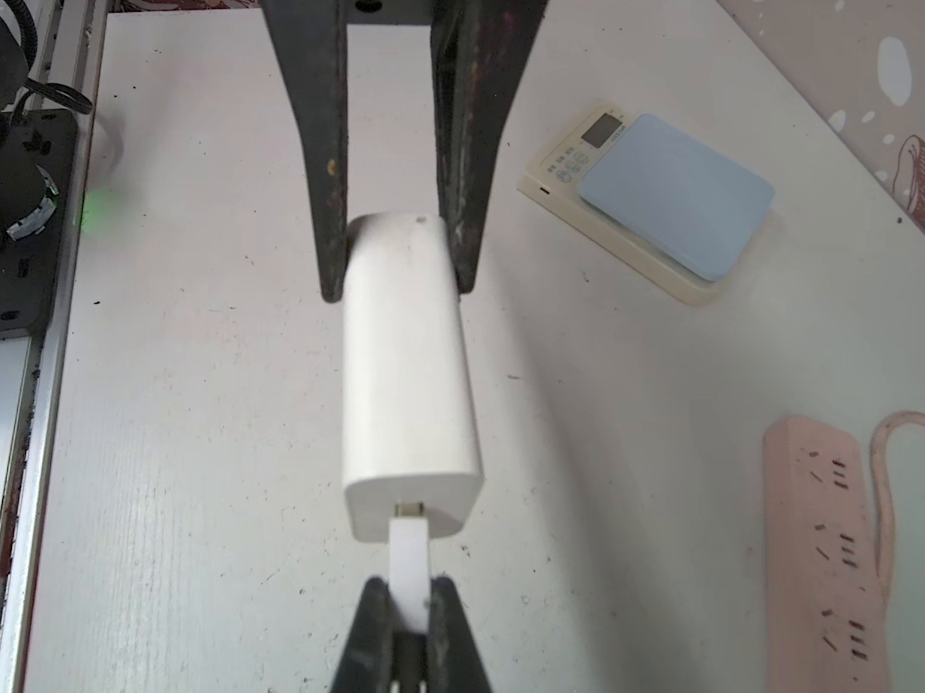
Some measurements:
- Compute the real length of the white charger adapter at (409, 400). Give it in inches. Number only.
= 2.4
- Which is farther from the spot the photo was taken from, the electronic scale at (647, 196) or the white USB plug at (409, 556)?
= electronic scale
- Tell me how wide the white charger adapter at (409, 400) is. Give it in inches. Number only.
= 1.0
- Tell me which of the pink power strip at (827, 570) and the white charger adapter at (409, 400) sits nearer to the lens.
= white charger adapter
